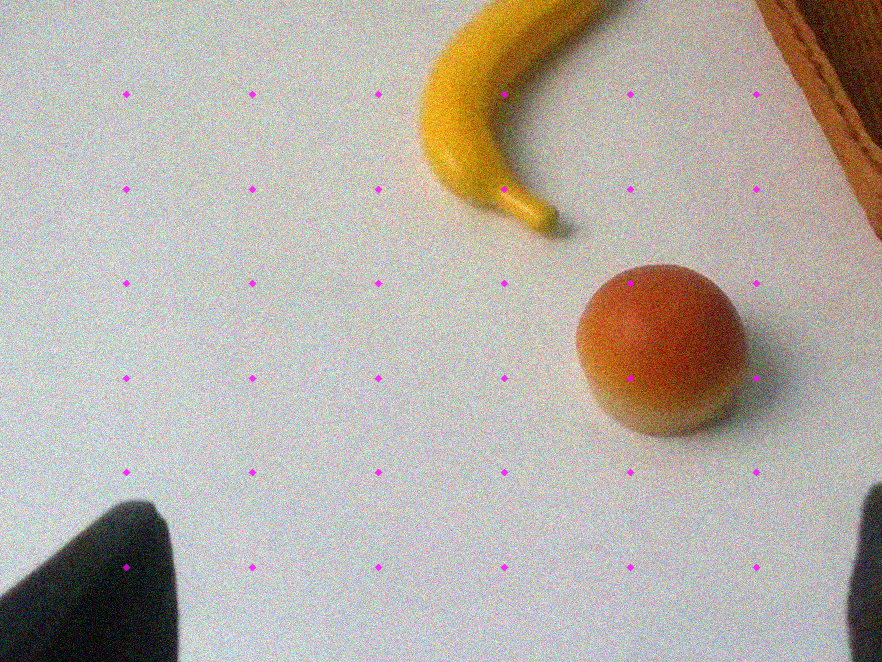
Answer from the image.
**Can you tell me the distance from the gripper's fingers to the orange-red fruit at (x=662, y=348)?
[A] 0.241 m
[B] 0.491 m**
A

